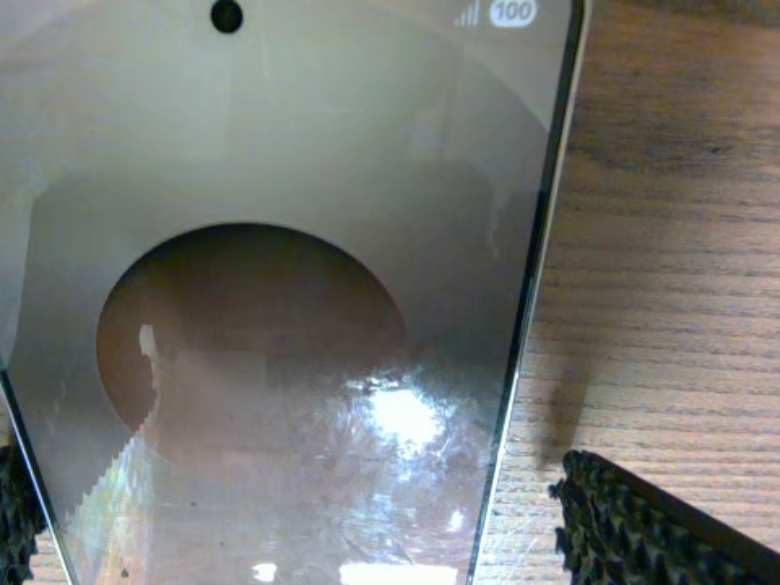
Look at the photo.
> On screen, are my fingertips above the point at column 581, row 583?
Yes.
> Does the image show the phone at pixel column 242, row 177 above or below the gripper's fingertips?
Above.
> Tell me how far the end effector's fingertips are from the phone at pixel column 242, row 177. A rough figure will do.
6 centimetres.
